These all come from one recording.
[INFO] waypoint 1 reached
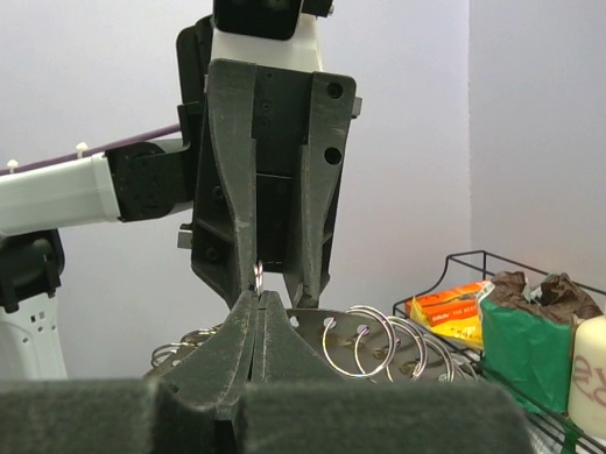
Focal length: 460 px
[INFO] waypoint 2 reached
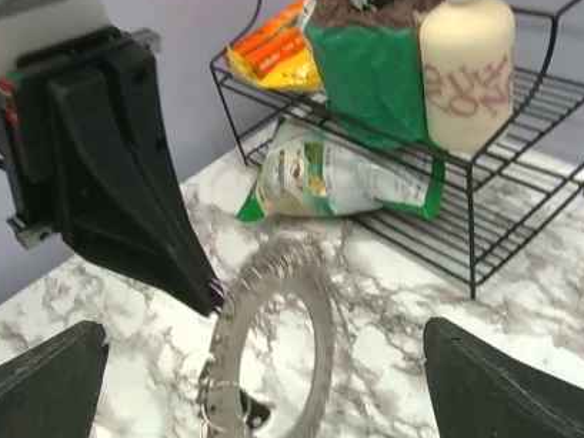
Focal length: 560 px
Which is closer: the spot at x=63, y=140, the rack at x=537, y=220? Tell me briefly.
The spot at x=63, y=140, by the look of it.
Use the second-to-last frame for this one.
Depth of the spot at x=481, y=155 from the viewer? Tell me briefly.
The depth is 92.2 cm.
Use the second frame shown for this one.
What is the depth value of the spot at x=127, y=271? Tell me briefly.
Roughly 27.8 cm.
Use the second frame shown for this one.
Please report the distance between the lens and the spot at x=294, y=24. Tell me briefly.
Estimated at 74.9 cm.
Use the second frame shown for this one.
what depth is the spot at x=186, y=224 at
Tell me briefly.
26.3 cm or so.
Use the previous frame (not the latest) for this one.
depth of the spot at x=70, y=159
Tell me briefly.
38.5 cm.
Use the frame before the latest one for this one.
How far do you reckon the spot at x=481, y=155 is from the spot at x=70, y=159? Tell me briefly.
Roughly 77.4 cm.
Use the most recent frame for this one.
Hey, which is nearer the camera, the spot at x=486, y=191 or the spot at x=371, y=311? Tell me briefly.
the spot at x=371, y=311
